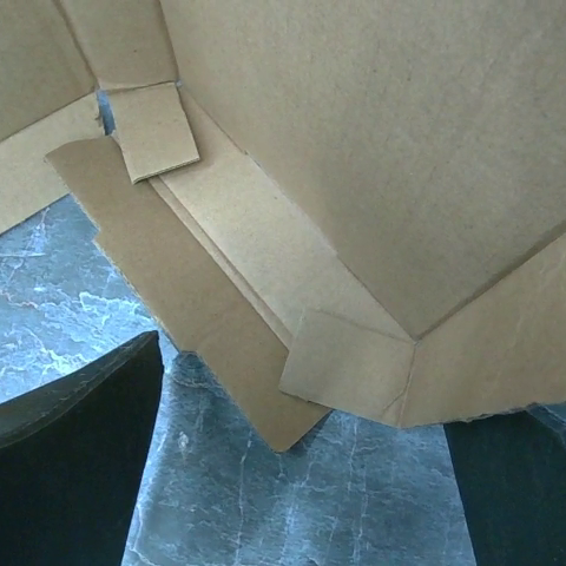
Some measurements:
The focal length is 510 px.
the box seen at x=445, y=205 horizontal side vs hand: Right.
